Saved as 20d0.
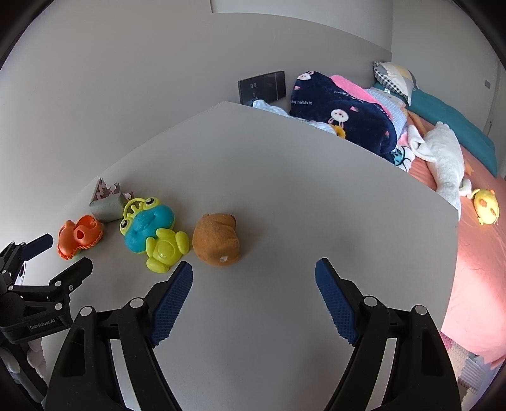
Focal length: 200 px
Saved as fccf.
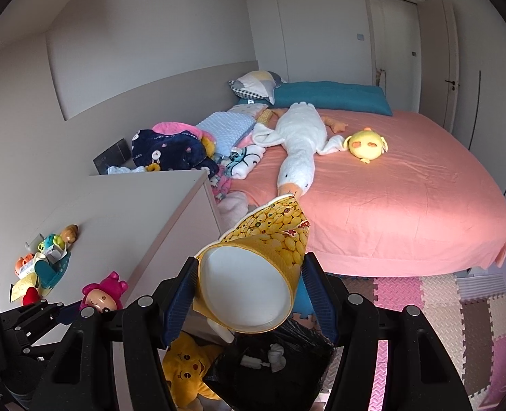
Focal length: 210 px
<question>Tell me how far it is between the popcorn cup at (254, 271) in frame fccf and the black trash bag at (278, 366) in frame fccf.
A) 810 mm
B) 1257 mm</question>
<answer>A</answer>
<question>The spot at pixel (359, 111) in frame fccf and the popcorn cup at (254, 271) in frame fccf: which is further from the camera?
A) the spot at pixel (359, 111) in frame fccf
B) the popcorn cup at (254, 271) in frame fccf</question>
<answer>A</answer>
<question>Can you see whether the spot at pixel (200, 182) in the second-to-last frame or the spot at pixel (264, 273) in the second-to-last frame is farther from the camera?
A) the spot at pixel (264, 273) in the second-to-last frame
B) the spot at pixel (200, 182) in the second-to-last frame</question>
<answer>B</answer>
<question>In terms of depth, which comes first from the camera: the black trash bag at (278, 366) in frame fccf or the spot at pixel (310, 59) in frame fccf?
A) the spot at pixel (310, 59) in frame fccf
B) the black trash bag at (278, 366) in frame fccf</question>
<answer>B</answer>
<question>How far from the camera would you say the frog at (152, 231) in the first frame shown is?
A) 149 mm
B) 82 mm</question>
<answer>A</answer>
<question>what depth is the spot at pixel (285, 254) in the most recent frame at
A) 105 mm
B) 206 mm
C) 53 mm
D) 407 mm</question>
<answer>A</answer>
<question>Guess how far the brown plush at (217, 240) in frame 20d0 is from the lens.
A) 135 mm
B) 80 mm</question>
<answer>A</answer>
